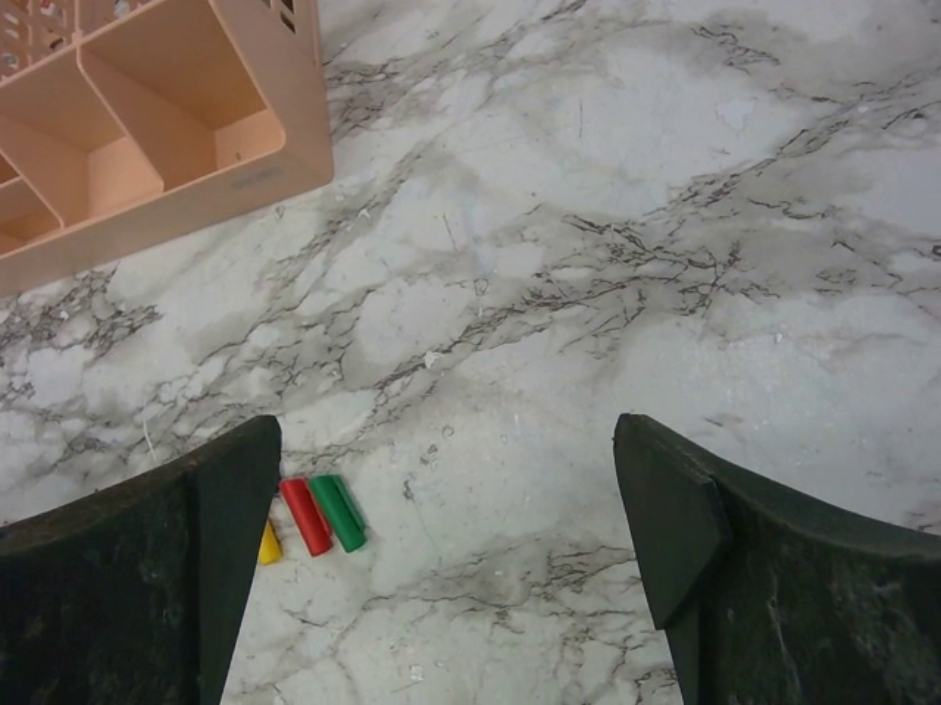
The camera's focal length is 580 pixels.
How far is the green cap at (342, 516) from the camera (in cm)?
28.3
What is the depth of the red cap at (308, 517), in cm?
29.0
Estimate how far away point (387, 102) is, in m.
0.318
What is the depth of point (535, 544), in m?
0.258
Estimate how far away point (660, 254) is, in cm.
25.5
